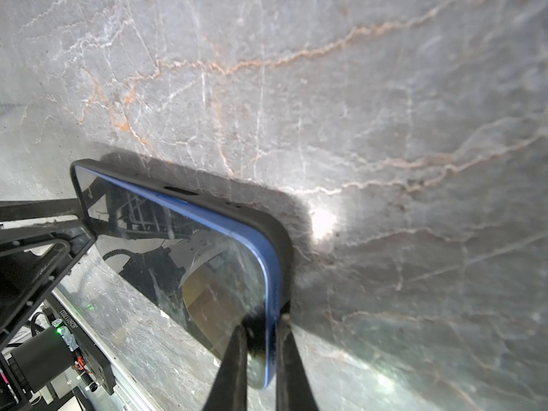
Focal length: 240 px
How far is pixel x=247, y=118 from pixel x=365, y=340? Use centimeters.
8.1 cm
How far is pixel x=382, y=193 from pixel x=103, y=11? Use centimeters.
13.0 cm
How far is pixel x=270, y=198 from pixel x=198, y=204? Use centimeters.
3.0 cm
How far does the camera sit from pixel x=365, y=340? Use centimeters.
8.8 cm
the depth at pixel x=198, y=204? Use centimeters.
9.6 cm
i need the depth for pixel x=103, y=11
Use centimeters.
9.9 cm
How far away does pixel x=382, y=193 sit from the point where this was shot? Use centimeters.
6.8 cm
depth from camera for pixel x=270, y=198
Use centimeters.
8.7 cm
